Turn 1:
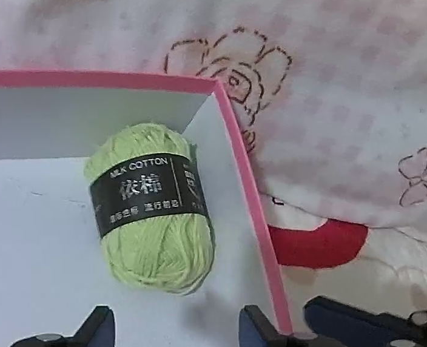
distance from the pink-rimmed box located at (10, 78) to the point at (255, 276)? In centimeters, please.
about 19.1 centimetres
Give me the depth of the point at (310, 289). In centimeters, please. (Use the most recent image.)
about 38.4 centimetres
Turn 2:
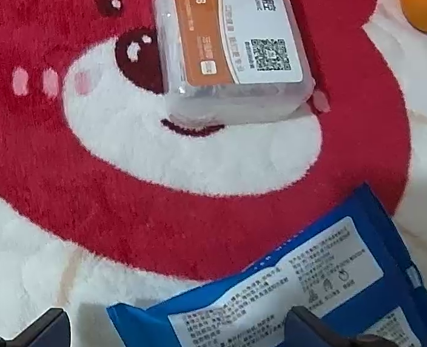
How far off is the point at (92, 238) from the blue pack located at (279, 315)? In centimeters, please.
about 7.7 centimetres
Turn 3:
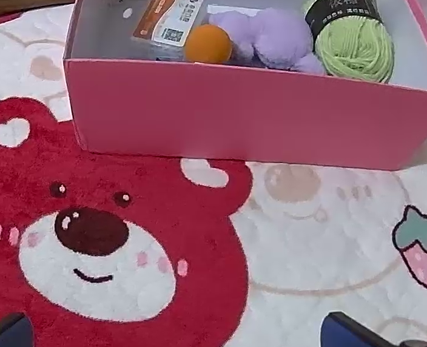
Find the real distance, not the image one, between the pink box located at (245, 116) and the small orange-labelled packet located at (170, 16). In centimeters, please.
about 15.0 centimetres
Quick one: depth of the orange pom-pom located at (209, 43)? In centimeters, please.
about 37.0 centimetres
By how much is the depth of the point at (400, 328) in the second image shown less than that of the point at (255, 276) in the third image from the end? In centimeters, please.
10.5 centimetres
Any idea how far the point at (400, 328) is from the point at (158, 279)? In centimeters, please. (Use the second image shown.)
about 10.2 centimetres
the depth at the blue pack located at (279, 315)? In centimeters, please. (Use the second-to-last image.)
about 15.3 centimetres
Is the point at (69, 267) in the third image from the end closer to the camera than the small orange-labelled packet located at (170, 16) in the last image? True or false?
true
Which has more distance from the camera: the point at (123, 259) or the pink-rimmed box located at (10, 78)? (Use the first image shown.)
the point at (123, 259)
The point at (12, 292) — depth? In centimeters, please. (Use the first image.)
about 28.5 centimetres
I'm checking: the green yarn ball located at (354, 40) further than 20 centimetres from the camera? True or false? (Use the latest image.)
true
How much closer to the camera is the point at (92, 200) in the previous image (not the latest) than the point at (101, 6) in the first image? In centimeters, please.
10.2 centimetres
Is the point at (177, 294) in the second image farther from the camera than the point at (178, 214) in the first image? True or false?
false
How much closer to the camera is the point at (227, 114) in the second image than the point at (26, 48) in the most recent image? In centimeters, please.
21.6 centimetres
